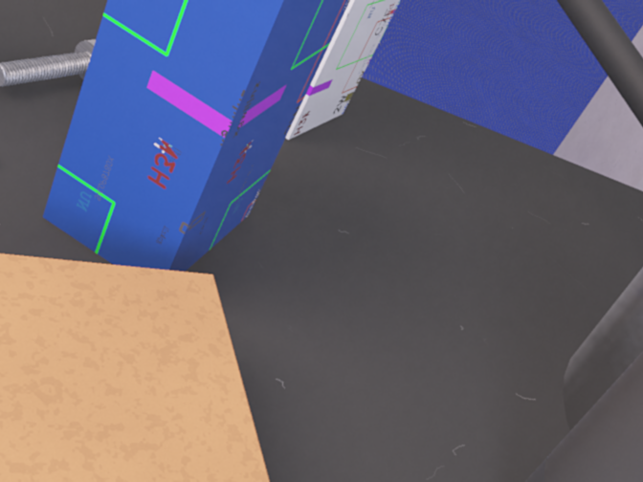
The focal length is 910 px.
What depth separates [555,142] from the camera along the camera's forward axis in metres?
2.56

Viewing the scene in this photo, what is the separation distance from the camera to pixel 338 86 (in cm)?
56.3

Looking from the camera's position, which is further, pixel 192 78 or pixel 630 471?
pixel 192 78

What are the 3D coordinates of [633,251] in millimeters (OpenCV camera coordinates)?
(219, 7, 630)

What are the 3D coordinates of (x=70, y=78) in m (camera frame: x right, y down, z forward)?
(-0.139, -0.090, 0.506)

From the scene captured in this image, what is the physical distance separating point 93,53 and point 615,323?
278 mm

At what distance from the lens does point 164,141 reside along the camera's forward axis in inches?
14.47

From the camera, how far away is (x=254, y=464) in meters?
0.29

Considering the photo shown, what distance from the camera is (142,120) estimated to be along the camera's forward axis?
36.7 cm

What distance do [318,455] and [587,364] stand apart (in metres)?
0.16

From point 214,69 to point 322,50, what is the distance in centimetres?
8.3

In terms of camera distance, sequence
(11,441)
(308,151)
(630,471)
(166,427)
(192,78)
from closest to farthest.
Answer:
(11,441) < (166,427) < (630,471) < (192,78) < (308,151)

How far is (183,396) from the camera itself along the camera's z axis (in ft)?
1.00

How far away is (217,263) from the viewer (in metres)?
0.44

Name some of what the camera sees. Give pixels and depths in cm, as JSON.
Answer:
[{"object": "bolt", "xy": [44, 66], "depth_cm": 47.7}]

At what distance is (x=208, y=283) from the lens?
1.152 feet

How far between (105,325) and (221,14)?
119 millimetres

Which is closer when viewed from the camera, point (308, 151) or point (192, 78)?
point (192, 78)
